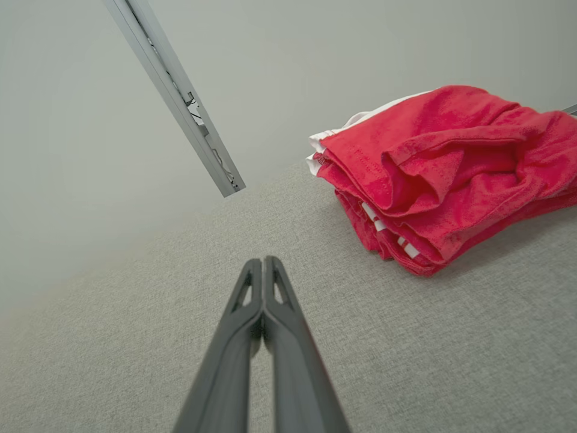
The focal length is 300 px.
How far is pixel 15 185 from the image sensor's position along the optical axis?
26.51 inches

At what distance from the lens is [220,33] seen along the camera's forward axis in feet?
2.09

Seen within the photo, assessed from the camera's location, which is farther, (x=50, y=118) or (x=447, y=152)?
(x=50, y=118)

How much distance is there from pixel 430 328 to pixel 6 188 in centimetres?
93.9

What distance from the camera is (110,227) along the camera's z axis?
77.3cm

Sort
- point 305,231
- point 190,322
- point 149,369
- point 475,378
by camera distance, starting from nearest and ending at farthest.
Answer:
point 475,378, point 149,369, point 190,322, point 305,231

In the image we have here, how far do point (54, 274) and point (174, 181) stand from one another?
0.47 metres

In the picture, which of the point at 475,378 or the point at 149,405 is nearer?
the point at 475,378

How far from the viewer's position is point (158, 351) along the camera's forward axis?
23.9cm

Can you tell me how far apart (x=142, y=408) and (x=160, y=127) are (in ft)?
2.08

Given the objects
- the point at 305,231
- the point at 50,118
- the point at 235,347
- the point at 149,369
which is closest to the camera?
the point at 235,347

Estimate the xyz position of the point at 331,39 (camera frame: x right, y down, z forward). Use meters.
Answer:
(0.091, -0.383, 0.683)

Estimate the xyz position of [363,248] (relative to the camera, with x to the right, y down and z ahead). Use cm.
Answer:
(6.2, 2.7, 25.4)

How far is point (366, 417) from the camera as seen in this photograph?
6.24 inches

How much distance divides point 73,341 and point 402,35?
2.734 feet

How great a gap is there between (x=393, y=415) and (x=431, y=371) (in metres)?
0.03

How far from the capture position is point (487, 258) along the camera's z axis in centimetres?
21.1

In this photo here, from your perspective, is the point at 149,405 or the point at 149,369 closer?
the point at 149,405

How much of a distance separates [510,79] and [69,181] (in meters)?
1.13

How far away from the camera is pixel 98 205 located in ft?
2.43

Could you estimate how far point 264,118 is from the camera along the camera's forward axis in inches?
29.02

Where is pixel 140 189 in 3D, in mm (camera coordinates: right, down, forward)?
(-382, -70, 745)

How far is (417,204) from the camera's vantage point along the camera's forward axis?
7.26 inches
